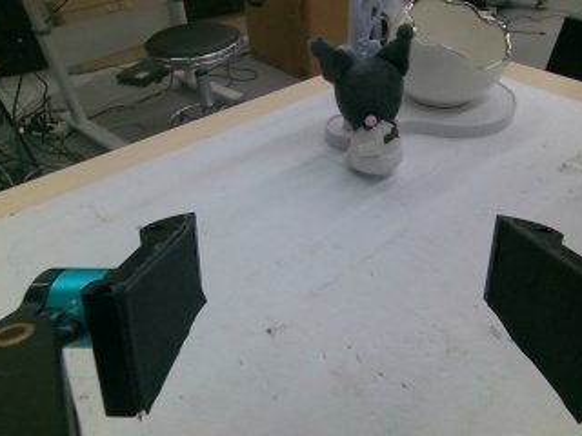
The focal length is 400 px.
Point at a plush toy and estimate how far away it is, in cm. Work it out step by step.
Position in the image: (366, 77)
Opposite edges: (364, 58), (382, 173)
Span in pixels = sqrt((382 - 364)**2 + (173 - 58)**2) = 116 px
True span ~ 10.1 cm
Distance = focal length * true span / span in pixels = 400 * 10.1 / 116 = 34.8 cm
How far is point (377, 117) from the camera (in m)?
0.344
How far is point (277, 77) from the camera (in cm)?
212.8
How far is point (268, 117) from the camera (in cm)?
47.2
